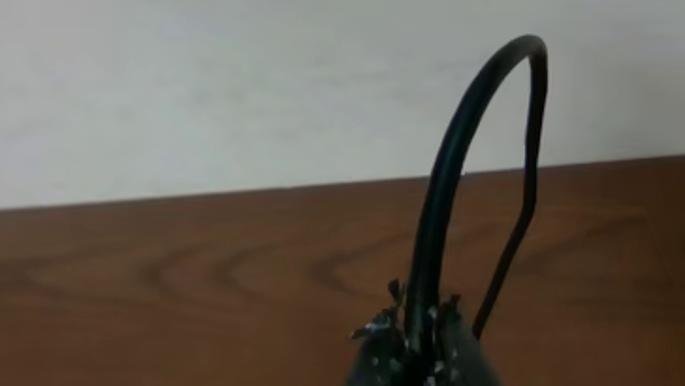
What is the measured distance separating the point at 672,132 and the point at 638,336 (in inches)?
7.13

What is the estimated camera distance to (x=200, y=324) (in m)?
0.612

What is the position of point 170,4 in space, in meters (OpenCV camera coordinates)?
(-0.140, -0.155, 0.506)

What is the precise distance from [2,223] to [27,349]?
232mm

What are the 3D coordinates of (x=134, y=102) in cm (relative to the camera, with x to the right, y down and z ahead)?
(-20.4, -9.0, 61.9)

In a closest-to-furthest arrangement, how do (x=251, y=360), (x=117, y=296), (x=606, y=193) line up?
(x=606, y=193) < (x=251, y=360) < (x=117, y=296)

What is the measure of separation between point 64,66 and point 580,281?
50.7cm

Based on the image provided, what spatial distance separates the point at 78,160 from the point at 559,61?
1.783 feet

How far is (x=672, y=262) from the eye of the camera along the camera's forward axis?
1.536ft

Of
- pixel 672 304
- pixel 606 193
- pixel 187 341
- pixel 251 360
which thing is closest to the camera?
pixel 672 304

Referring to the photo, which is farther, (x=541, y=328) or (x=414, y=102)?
(x=414, y=102)

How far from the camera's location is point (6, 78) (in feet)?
2.066

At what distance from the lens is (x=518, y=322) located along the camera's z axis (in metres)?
0.489

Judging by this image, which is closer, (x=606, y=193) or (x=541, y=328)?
(x=541, y=328)

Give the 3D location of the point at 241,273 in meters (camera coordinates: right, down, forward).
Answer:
(-0.099, 0.080, 0.632)

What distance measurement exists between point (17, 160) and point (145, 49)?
29.8cm

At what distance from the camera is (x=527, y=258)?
52.0 cm

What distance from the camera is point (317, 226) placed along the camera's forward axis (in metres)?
0.631

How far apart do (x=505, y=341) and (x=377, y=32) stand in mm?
267

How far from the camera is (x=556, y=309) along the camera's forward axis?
483mm

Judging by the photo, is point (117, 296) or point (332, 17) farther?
point (117, 296)

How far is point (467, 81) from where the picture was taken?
504mm

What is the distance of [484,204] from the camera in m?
0.571
